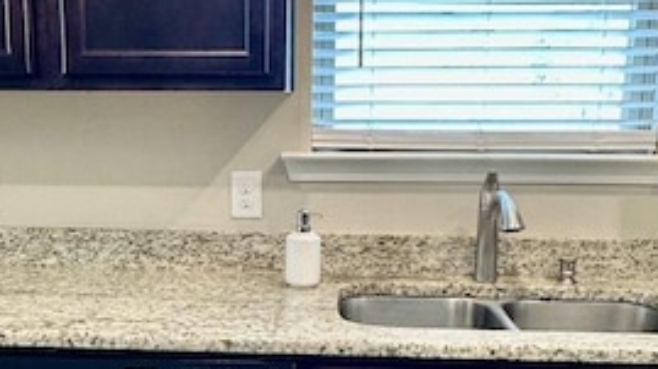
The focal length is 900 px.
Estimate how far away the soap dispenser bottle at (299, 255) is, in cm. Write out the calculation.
Edges: (302, 210), (302, 289)
Actual size ≈ 20.8 cm
Apparent size = 289 − 210 = 79 px
Depth = focal length × actual size / apparent size = 900 × 20.8 / 79 = 237.0 cm
